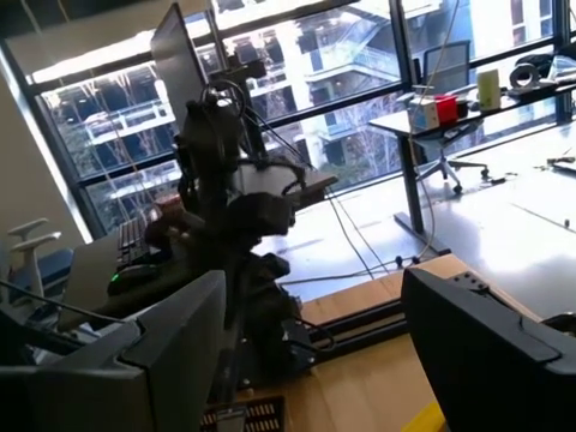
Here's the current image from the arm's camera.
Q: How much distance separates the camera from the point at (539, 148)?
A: 353.2 cm
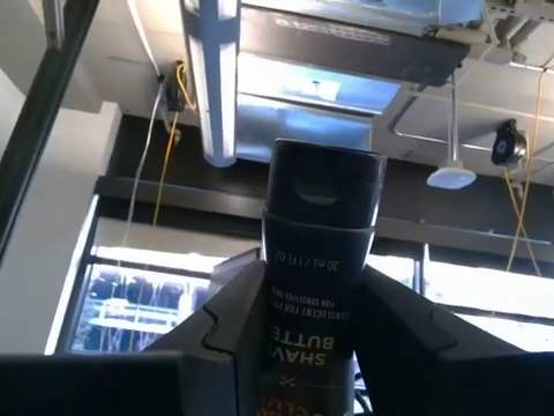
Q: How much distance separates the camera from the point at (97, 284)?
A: 338.1 cm
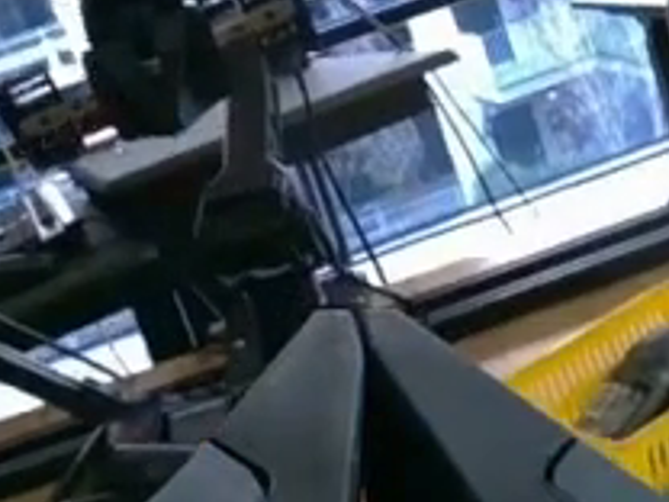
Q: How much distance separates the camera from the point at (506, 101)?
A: 386.3 cm
